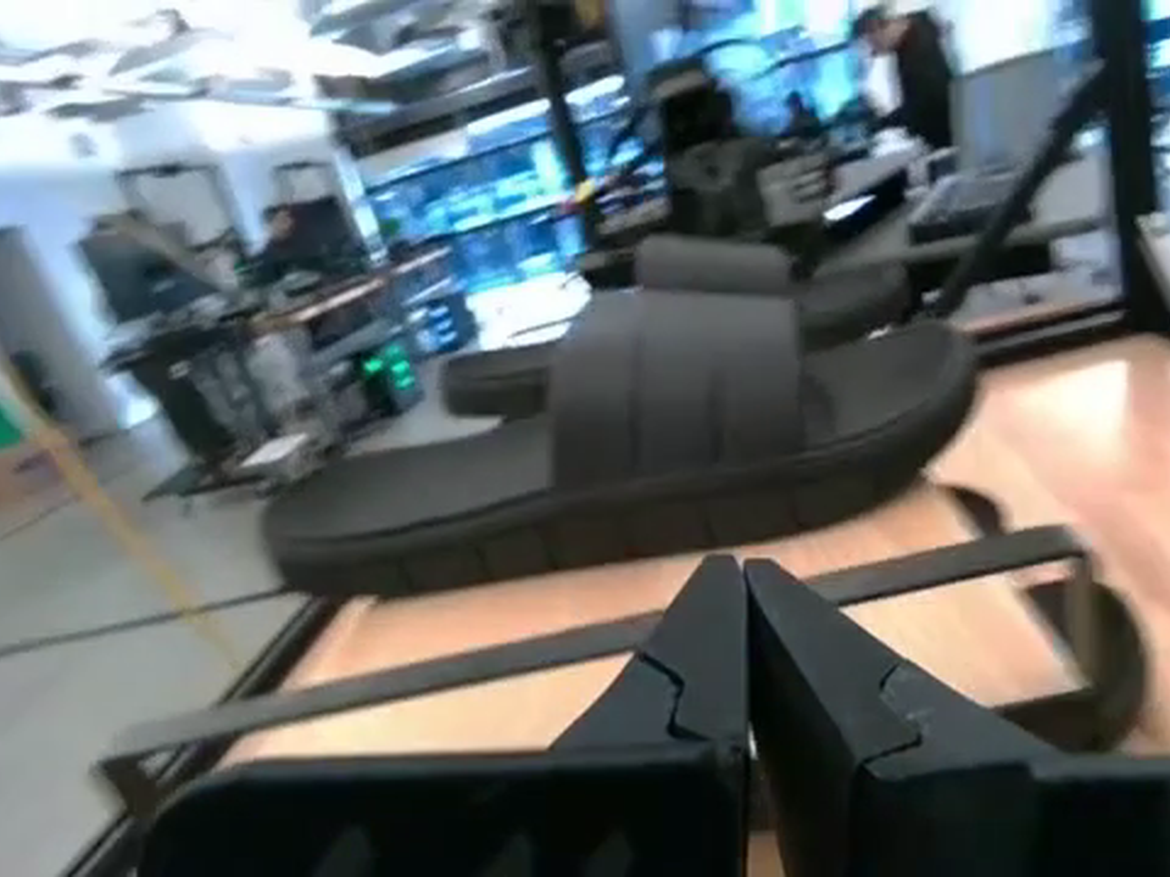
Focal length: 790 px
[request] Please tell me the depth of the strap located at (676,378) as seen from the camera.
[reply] Roughly 23.4 cm
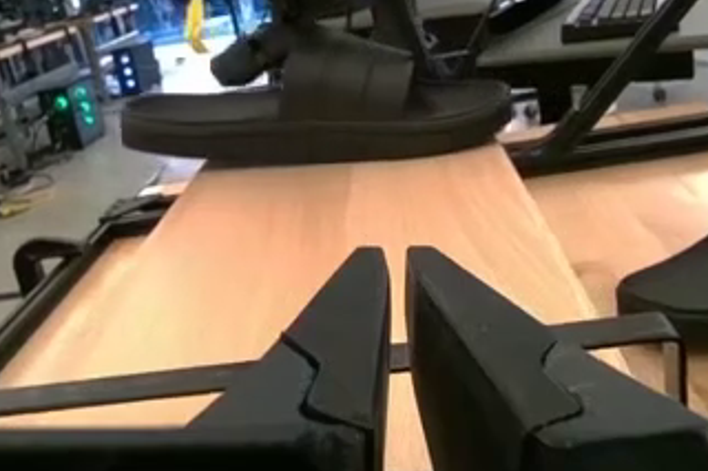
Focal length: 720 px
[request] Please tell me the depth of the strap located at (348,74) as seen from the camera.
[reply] Roughly 44.9 cm
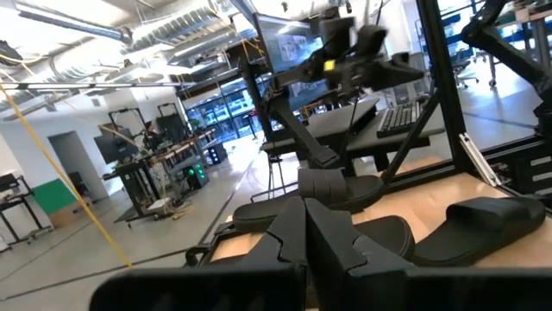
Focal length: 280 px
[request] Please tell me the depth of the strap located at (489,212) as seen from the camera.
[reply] Roughly 46.2 cm
